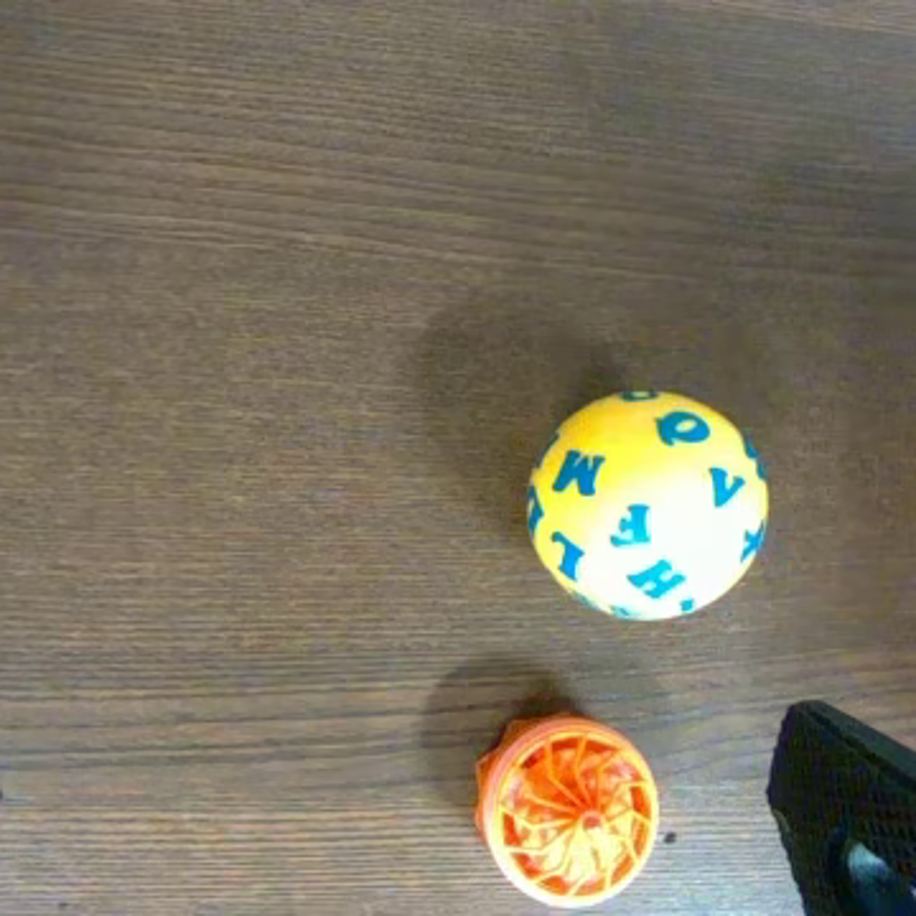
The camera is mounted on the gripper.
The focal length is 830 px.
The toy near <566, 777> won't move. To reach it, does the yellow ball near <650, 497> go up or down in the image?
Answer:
down
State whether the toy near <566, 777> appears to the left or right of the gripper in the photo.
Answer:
right
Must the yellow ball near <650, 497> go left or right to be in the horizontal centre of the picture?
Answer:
left
